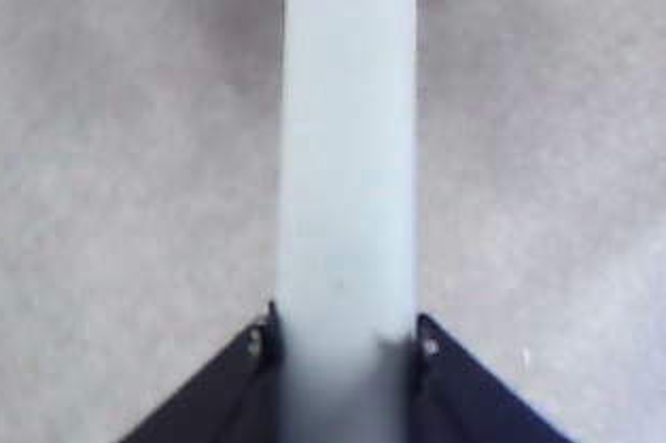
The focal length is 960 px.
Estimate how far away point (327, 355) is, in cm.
11.5
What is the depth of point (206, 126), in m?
0.267
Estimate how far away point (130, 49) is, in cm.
27.1
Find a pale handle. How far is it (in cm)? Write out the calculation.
Pixel: (348, 5)
Opposite edges: (280, 151), (414, 153)
Size in the image = √((414 − 280)² + (153 − 151)²) = 134 px
Physical size ≈ 1.6 cm
Distance = focal length × physical size / size in the image = 960 × 1.6 / 134 = 11.5 cm
